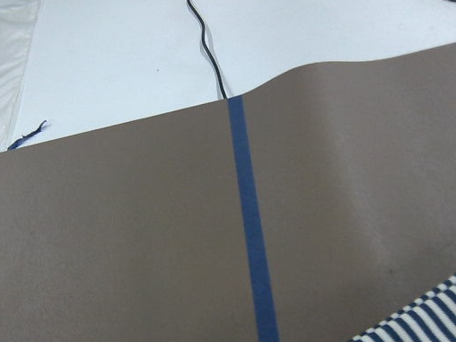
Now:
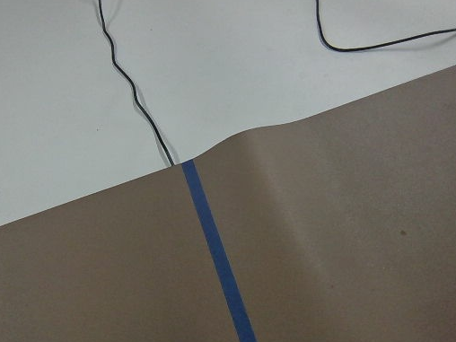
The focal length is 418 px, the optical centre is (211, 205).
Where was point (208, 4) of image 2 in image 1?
out of view
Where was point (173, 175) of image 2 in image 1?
[217, 108]
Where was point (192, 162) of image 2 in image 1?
[240, 97]
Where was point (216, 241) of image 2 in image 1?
[250, 189]
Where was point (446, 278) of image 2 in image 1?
out of view
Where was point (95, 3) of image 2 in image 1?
out of view
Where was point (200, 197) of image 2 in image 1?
[241, 138]
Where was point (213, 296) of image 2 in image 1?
[232, 253]
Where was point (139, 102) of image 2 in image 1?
[206, 44]
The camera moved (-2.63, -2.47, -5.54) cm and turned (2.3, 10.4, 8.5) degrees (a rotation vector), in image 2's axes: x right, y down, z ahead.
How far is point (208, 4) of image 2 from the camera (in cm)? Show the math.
Match in image 1: out of view, so can't triangulate
Depth ~ 59.6 cm
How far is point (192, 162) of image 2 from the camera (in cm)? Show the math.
Match in image 1: (240, 97)
Lens distortion: small
With the camera's turn undone = (240, 97) rotated by (-2.3, -10.4, -8.5) degrees = (149, 117)
Disparity in y = 117 - 162 = -45 px
Pixels from centre = 117 - 205 = -88 px
Depth = (focal length * move down - pixels from centre * move ahead) / disparity = (418 * (-2.47) - (-88) * (-5.54)) / (-45) = (-1032.46 - 487.52) / (-45) = -1519.98 / (-45) = 33.8 cm
